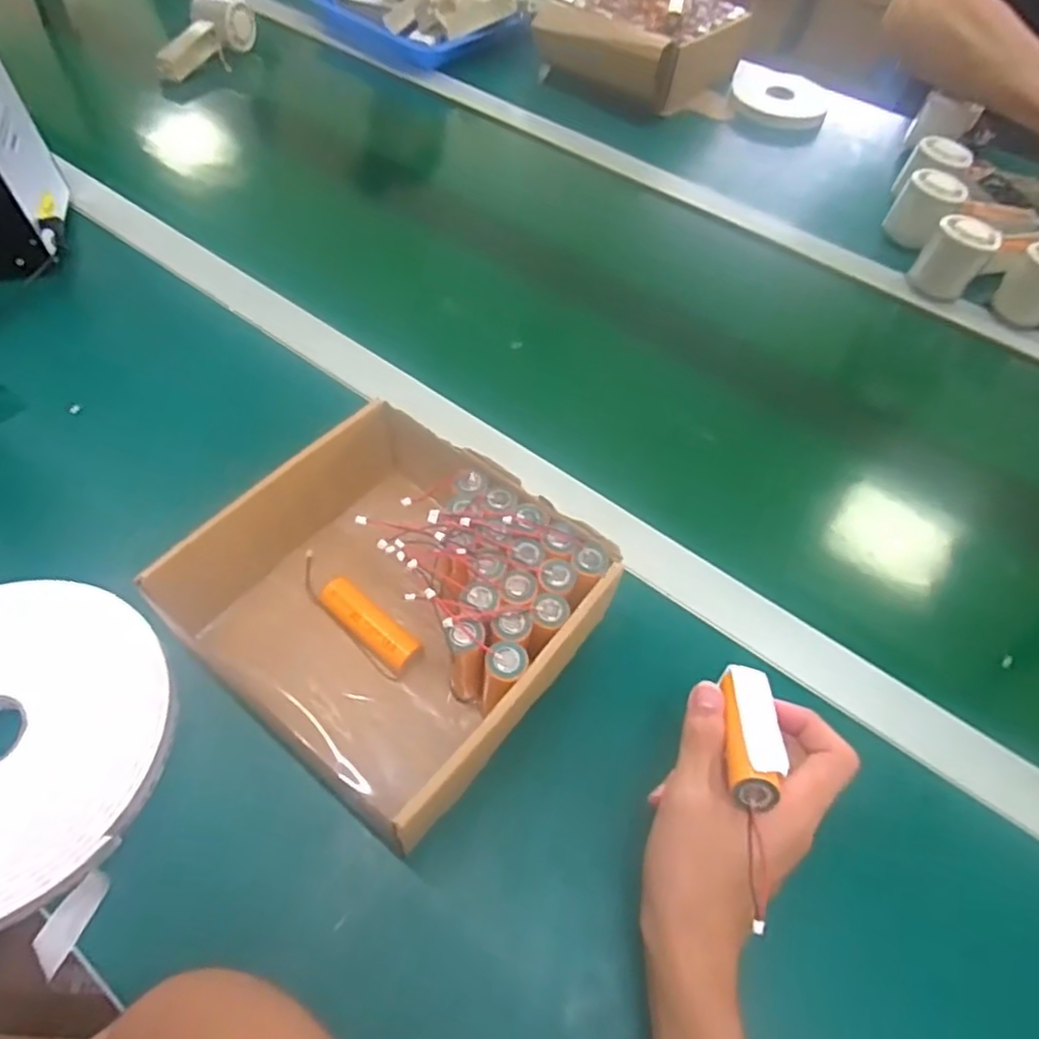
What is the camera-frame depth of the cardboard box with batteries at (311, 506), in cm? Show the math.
Edge pixels: (188, 536), (461, 797)
Real size across the line of sight ≈ 22.3 cm
Apparent size = √((461 − 188)² + (797 − 536)²) = 378 px
Focal length ≈ 670 px
Distance from the camera = focal length × real size / apparent size = 670 × 22.3 / 378 = 39.5 cm
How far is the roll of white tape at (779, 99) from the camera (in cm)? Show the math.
Edge pixels: (730, 88), (827, 111)
Real size across the line of sight ≈ 13.2 cm
Apparent size = √((827 − 730)² + (111 − 88)²) = 100 px
Distance from the camera = focal length × real size / apparent size = 670 × 13.2 / 100 = 88.4 cm
